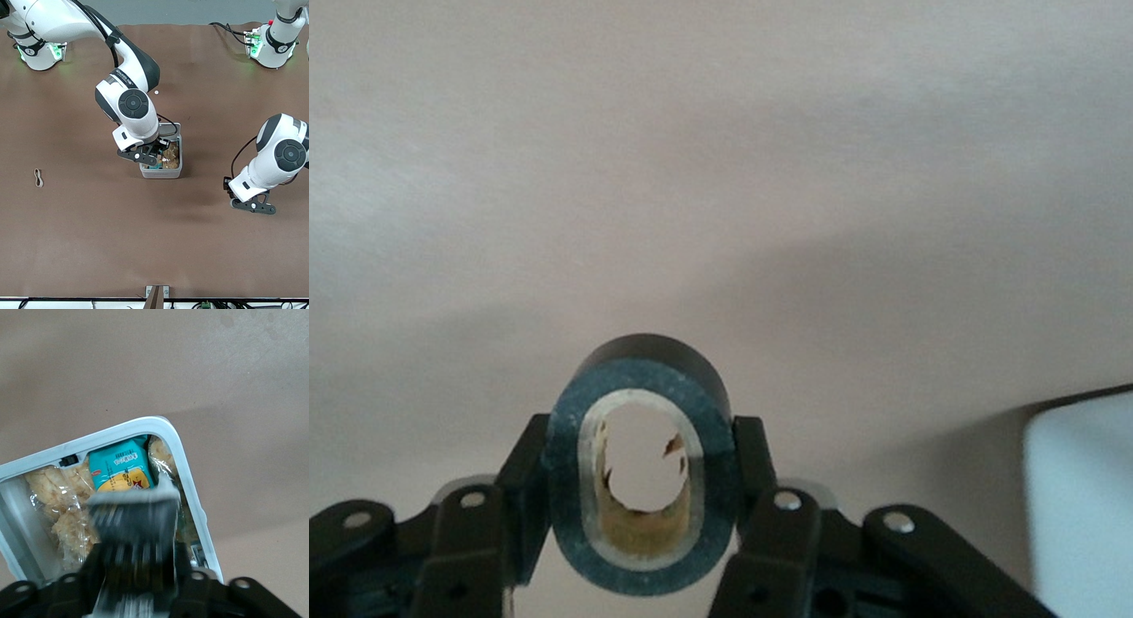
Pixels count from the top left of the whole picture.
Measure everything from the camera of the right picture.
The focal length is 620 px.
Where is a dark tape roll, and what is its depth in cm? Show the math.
Location: (639, 367)
Opposite edges: (549, 478), (737, 452)
Size in pixels = √((737 − 549)² + (478 − 452)²) = 190 px
Physical size ≈ 4.3 cm
Distance from the camera = focal length × physical size / size in pixels = 620 × 4.3 / 190 = 14.0 cm
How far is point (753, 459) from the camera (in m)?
0.136
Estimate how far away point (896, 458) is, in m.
0.302
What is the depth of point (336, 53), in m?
0.259
